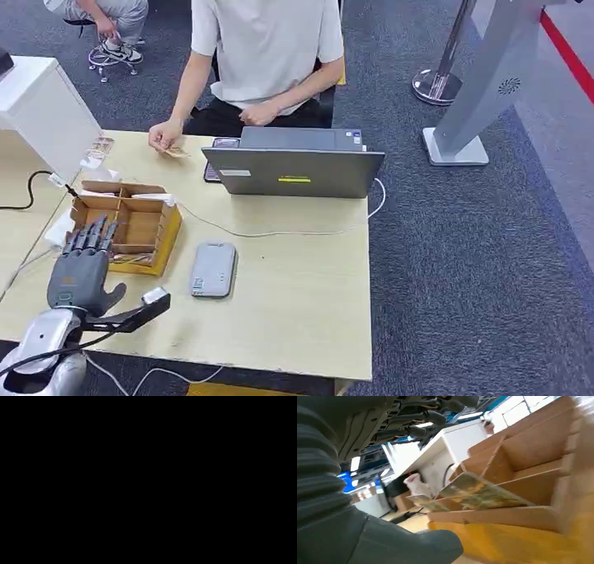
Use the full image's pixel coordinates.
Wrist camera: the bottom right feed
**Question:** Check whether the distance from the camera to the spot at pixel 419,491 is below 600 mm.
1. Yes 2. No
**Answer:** 2

